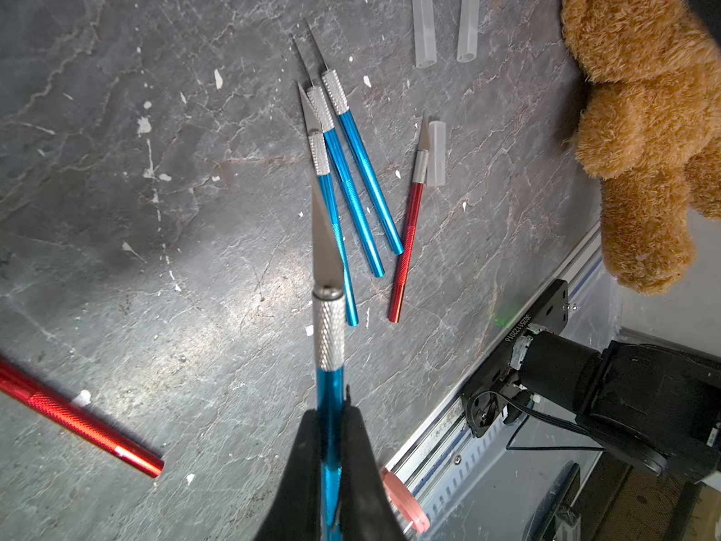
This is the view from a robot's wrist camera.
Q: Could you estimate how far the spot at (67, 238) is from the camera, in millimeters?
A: 105 millimeters
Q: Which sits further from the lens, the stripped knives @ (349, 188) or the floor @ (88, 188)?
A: The stripped knives
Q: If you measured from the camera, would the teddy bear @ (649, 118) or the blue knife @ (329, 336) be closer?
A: The blue knife
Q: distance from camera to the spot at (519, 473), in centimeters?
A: 45.4 centimeters
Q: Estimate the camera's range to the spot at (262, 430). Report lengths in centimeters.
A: 18.1 centimeters
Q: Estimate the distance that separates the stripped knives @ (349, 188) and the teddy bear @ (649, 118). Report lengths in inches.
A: 12.0 inches
